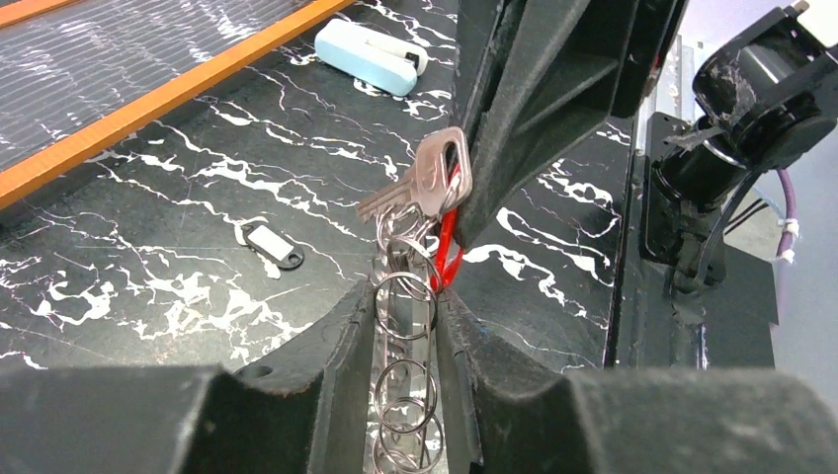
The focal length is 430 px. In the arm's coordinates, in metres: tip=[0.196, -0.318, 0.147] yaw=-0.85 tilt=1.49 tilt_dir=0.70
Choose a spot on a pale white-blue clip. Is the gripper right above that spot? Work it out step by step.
Pale white-blue clip: pixel (371, 54)
Spot straight below the gripper: (372, 395)
Gap right in the picture ≈ -0.018 m
Gap up in the picture ≈ 0.301 m
Picture right, in the arm's axes = (cos(yaw), sin(yaw)) = (cos(-0.85), sin(-0.85)) = (0.660, -0.751)
Picture up, in the arm's axes = (-sin(yaw), cos(yaw)) = (0.751, 0.660)
Move = gap right × picture right + gap up × picture up = -0.018 × (0.660, -0.751) + 0.301 × (0.751, 0.660) = (0.214, 0.212) m
New position = tip + move = (0.196, -0.318) + (0.214, 0.212) = (0.410, -0.106) m
Distance to move = √(0.214² + 0.212²) = 0.301 m
Lined up (within 0.02 m)? 0.301 ≥ 0.02, so no
